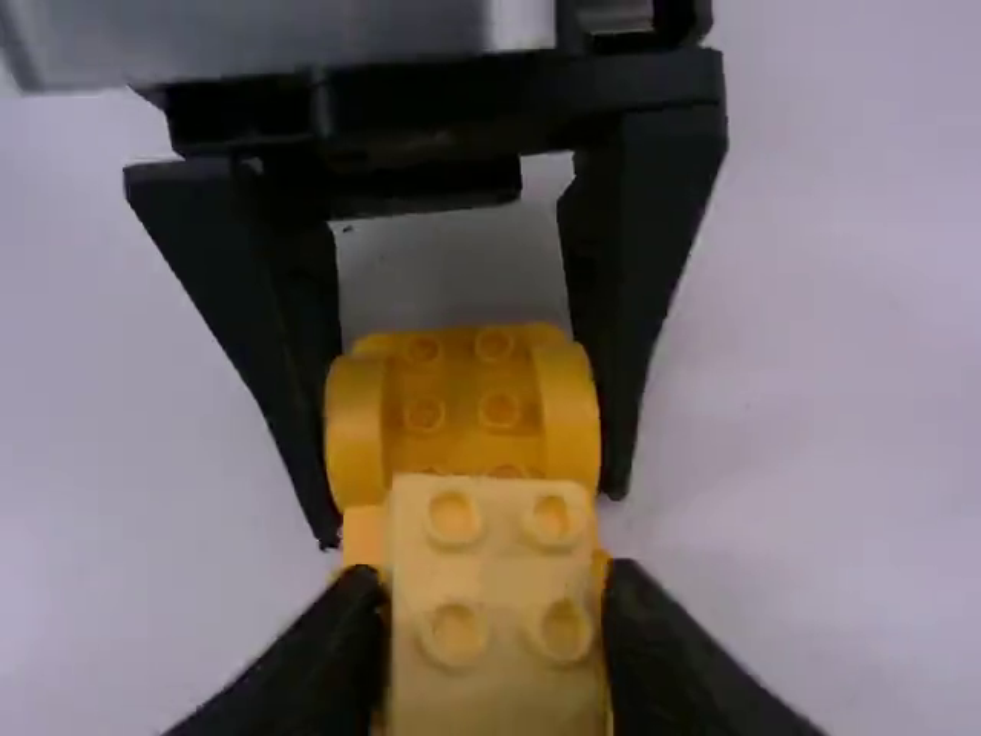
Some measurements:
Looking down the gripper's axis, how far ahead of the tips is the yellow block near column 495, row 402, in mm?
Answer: ~43 mm
